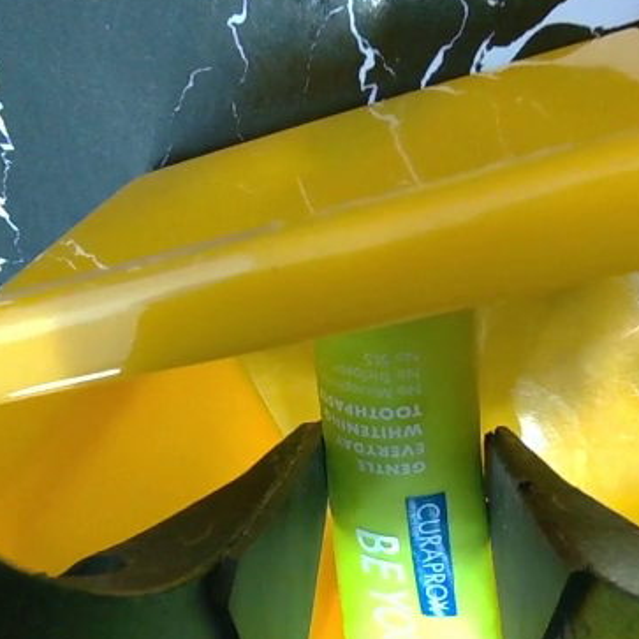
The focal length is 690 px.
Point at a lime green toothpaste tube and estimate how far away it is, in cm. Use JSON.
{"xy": [398, 384], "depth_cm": 11.6}
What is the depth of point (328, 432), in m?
0.127
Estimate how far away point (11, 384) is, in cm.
7.0
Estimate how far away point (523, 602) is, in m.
0.099
